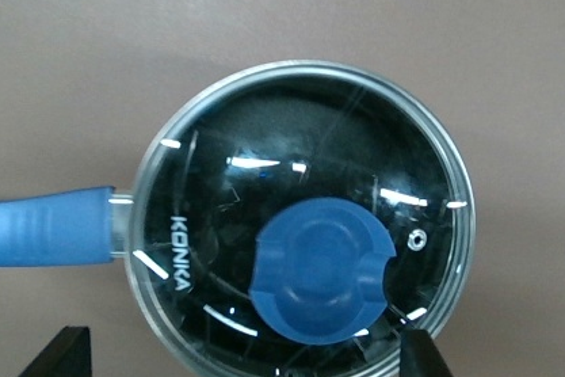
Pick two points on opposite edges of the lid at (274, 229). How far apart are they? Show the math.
Actual span ≈ 17.4 cm
Edge pixels: (132, 219), (472, 245)
Apparent span = √((472 - 132)² + (245 - 219)²) = 341 px
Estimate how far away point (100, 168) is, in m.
0.329
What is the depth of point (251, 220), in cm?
24.9
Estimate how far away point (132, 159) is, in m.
0.331
